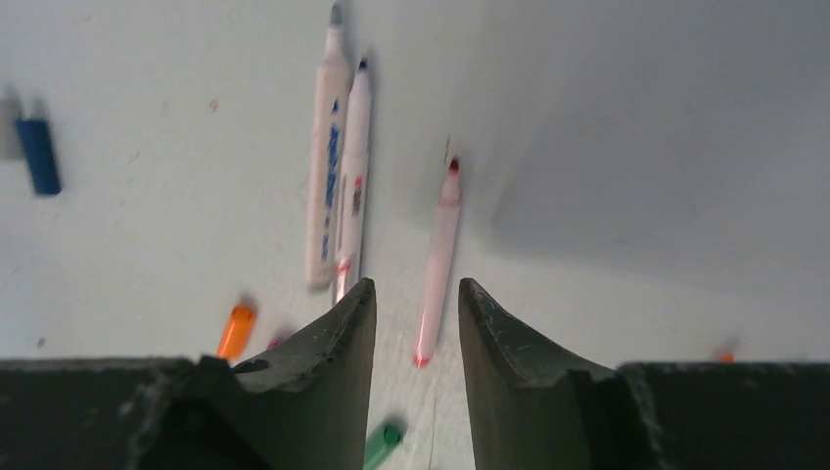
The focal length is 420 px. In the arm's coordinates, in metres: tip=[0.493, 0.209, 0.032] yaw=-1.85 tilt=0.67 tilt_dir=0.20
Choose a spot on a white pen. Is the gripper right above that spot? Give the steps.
White pen: pixel (441, 242)
Spot straight below the gripper: (432, 268)
Offset right in the picture ≈ 0.004 m
Offset up in the picture ≈ 0.011 m
Picture right, in the arm's axes = (cos(yaw), sin(yaw)) = (cos(-1.85), sin(-1.85)) = (-0.276, -0.961)
Picture up, in the arm's axes = (-sin(yaw), cos(yaw)) = (0.961, -0.276)
Move = offset right × picture right + offset up × picture up = 0.004 × (-0.276, -0.961) + 0.011 × (0.961, -0.276) = (0.009, -0.007) m
Goal = tip + move = (0.493, 0.209) + (0.009, -0.007) = (0.502, 0.202) m
Length of the move = √(0.009² + (-0.007)²) = 0.011 m
Lined up (within 0.02 m)? 0.011 < 0.02, so yes
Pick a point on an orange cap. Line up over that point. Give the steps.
Orange cap: pixel (243, 317)
Spot straight below the gripper: (432, 268)
Offset right in the picture ≈ -0.097 m
Offset up in the picture ≈ -0.037 m
Picture right, in the arm's axes = (cos(yaw), sin(yaw)) = (cos(-1.85), sin(-1.85)) = (-0.276, -0.961)
Picture up, in the arm's axes = (-sin(yaw), cos(yaw)) = (0.961, -0.276)
Move = offset right × picture right + offset up × picture up = -0.097 × (-0.276, -0.961) + (-0.037) × (0.961, -0.276) = (-0.009, 0.103) m
Goal = tip + move = (0.493, 0.209) + (-0.009, 0.103) = (0.484, 0.312) m
Length of the move = √((-0.009)² + 0.103²) = 0.103 m
Lined up before the move (within 0.02 m)? 0.103 ≥ 0.02, so no
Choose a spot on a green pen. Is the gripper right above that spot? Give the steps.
Green pen: pixel (382, 443)
Spot straight below the gripper: (432, 268)
Offset right in the picture ≈ -0.026 m
Offset up in the picture ≈ -0.095 m
Picture right, in the arm's axes = (cos(yaw), sin(yaw)) = (cos(-1.85), sin(-1.85)) = (-0.276, -0.961)
Picture up, in the arm's axes = (-sin(yaw), cos(yaw)) = (0.961, -0.276)
Move = offset right × picture right + offset up × picture up = -0.026 × (-0.276, -0.961) + (-0.095) × (0.961, -0.276) = (-0.084, 0.051) m
Goal = tip + move = (0.493, 0.209) + (-0.084, 0.051) = (0.409, 0.260) m
Length of the move = √((-0.084)² + 0.051²) = 0.098 m
Lined up (within 0.02 m)? 0.098 ≥ 0.02, so no
